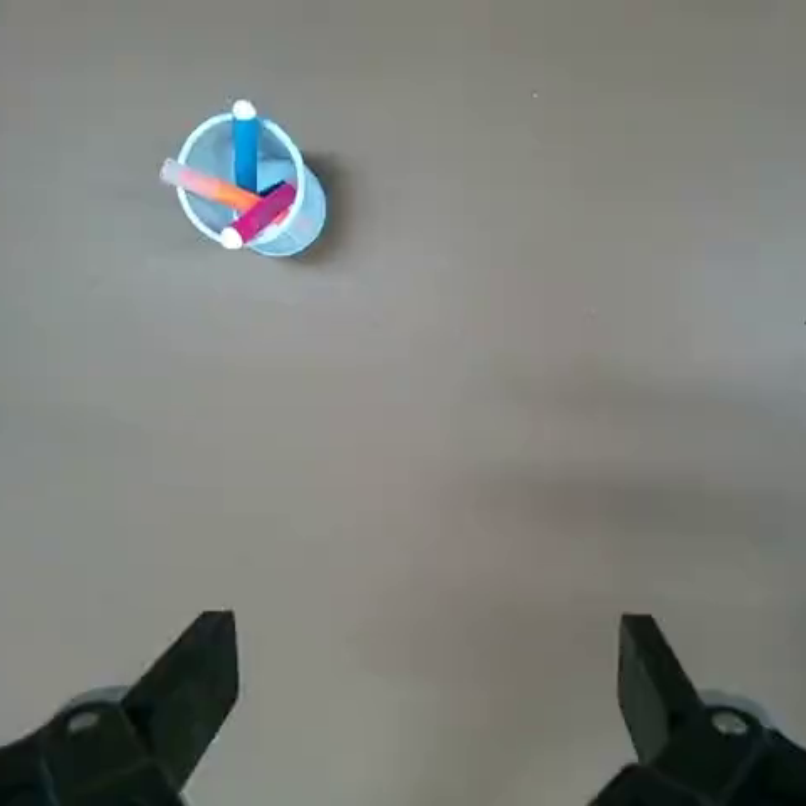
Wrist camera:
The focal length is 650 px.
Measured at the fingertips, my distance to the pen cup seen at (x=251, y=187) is 43.4 centimetres.
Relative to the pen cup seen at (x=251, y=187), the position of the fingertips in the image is lower.
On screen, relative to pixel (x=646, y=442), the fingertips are lower.
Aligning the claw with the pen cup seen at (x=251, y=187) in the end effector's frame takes 16.2 centimetres left and 17.8 centimetres up.
